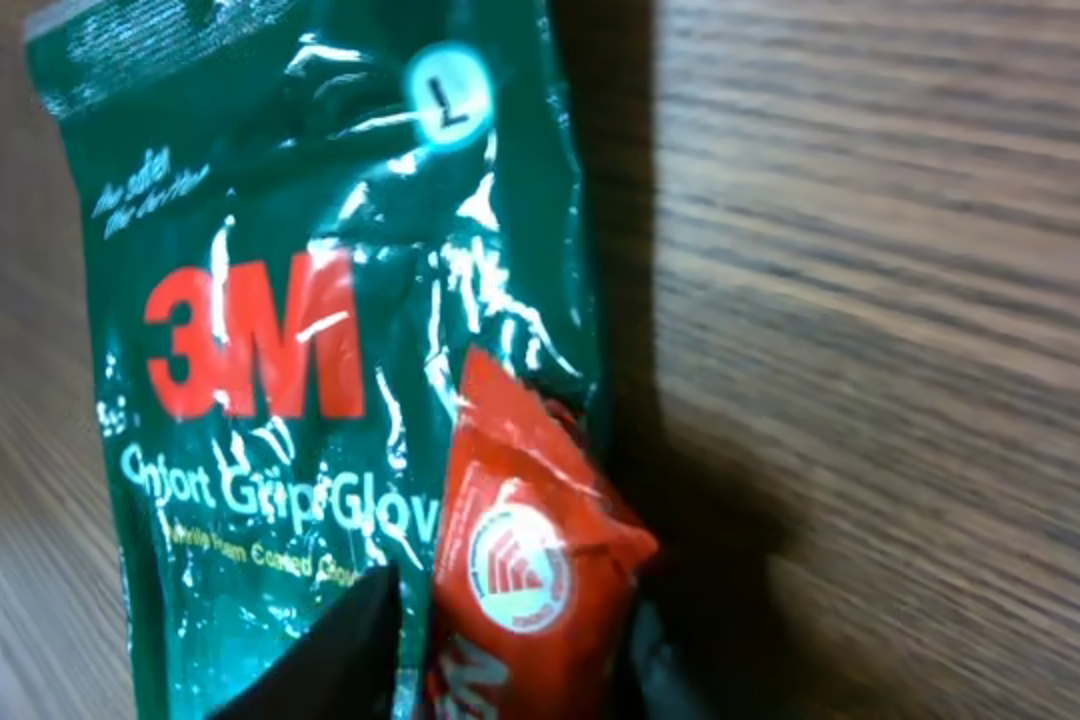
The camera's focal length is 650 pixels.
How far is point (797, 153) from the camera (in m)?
0.079
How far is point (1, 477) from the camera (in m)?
0.255
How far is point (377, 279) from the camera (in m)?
0.105
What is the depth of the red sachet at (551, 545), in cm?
8.2
